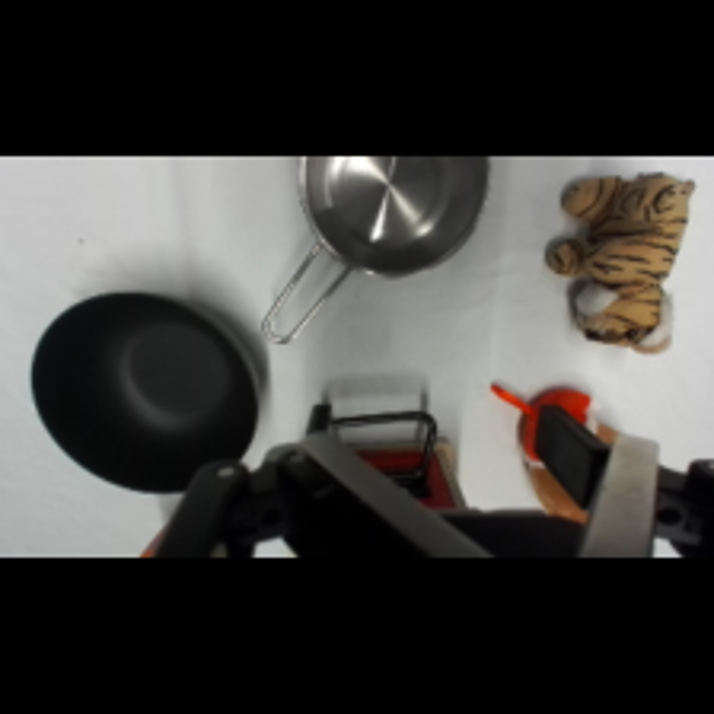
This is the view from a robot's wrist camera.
I'm checking: the handle @ (384,419) further than 0.22 m from the camera? Write 1 for yes and 0 for no.
=> 1
From the camera, how far is pixel (543,345)?
=> 0.367 m
Of pixel (298,361) and pixel (52,517), which lies nearer to the camera?
=> pixel (298,361)
Depth reading at pixel (683,521)?
=> 0.101 m
